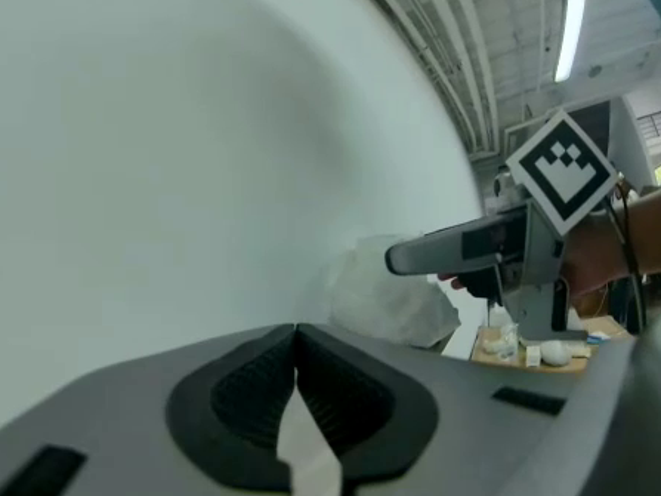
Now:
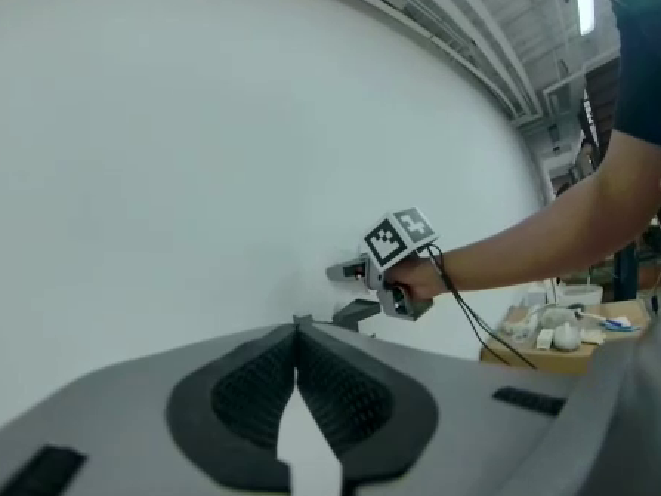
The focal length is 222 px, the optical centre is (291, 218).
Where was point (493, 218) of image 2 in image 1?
hidden
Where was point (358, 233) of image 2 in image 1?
[394, 202]
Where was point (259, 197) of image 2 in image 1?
[271, 82]
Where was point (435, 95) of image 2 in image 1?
[427, 99]
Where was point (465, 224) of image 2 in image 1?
hidden
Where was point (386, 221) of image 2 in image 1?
[563, 127]
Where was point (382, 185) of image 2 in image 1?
[406, 154]
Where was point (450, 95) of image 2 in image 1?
[435, 106]
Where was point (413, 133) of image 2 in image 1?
[419, 120]
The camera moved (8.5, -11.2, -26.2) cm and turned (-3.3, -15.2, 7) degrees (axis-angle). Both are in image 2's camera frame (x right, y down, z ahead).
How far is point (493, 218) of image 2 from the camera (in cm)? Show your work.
Same point in image 1: hidden, so can't triangulate
Depth ≈ 103.8 cm
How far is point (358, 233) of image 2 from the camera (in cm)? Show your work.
Same point in image 1: (394, 202)
Lens distortion: small
Without the rotation = (394, 202) rotated by (3.3, 15.2, -7) degrees = (475, 166)
Shift in x = 475 - 358 = 117 px
Pixels from centre = 475 - 291 = 184 px
Depth = (focal length · move right - pixels from centre · move ahead) / shift = (222 · 8.5 - 184 · (-26.2)) / 117 = (1887 - (-4820.8)) / 117 = 6707.8 / 117 = 57.3 cm
